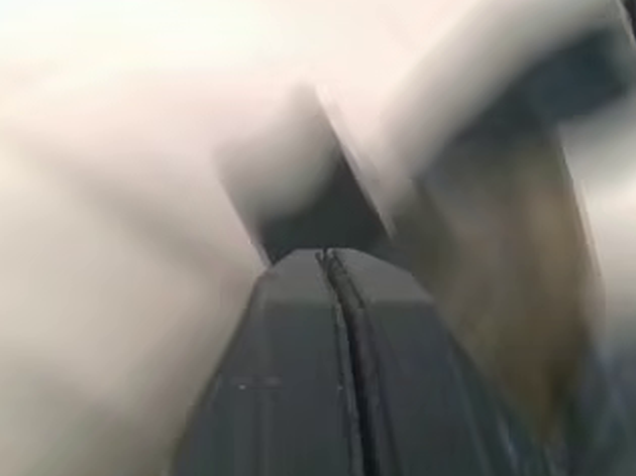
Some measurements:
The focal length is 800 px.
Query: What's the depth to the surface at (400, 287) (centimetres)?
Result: About 8 centimetres.
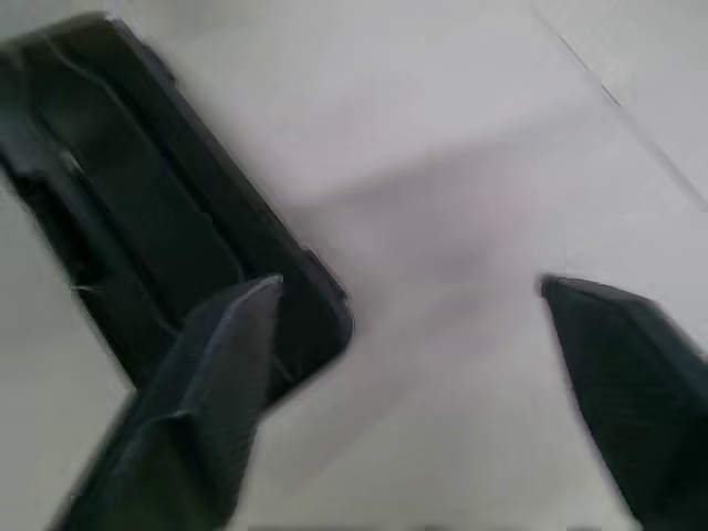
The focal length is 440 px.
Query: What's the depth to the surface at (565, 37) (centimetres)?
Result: About 29 centimetres.
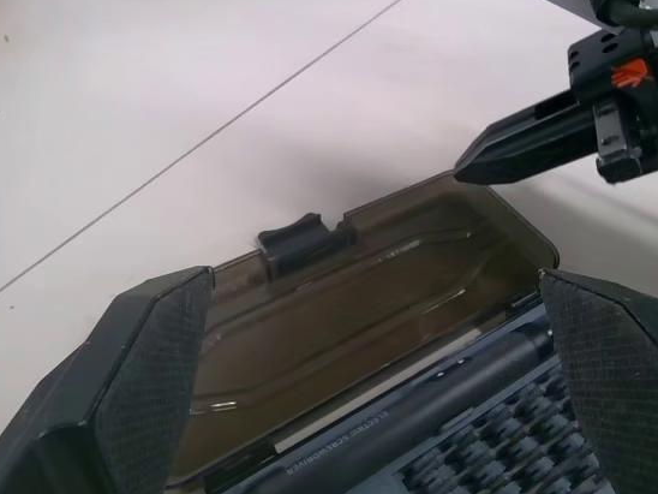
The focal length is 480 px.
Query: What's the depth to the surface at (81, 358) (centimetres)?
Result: About 6 centimetres.
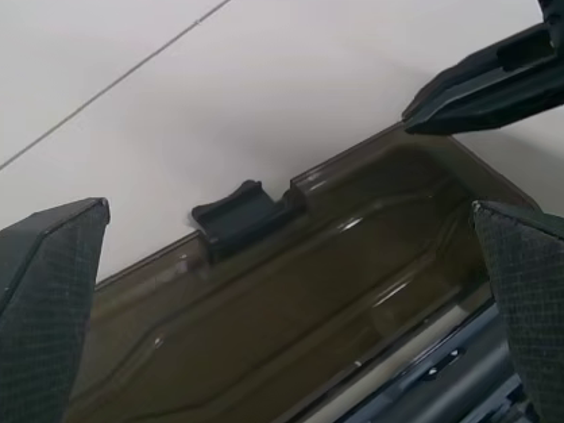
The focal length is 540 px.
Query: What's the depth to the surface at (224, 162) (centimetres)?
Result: About 25 centimetres.
